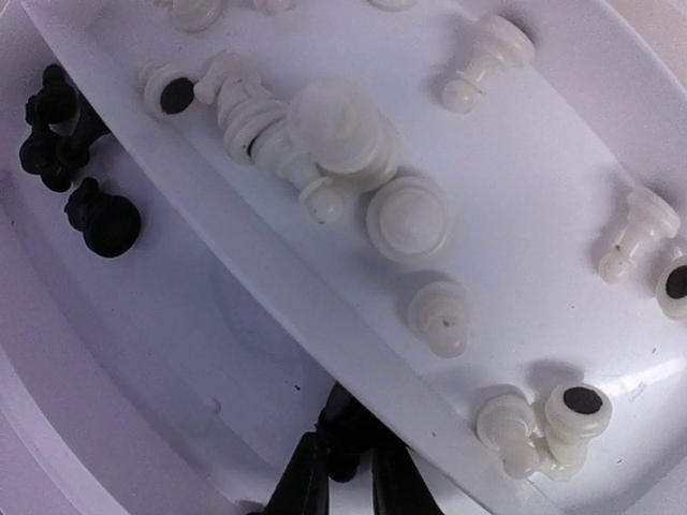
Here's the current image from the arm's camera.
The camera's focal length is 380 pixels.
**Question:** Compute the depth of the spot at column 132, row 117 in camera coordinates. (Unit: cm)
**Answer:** Depth: 7.6 centimeters.

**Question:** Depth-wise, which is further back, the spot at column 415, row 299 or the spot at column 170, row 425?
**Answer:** The spot at column 170, row 425 is more distant.

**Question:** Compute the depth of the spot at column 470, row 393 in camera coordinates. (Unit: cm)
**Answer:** The spot at column 470, row 393 sits about 9.0 centimeters away.

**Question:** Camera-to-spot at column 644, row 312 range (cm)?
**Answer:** Around 8.0 centimeters.

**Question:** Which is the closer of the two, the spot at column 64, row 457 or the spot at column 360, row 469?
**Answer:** The spot at column 360, row 469, it seems.

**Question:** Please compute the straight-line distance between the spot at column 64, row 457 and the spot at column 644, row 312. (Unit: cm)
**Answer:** I'd say 22.6 centimeters.

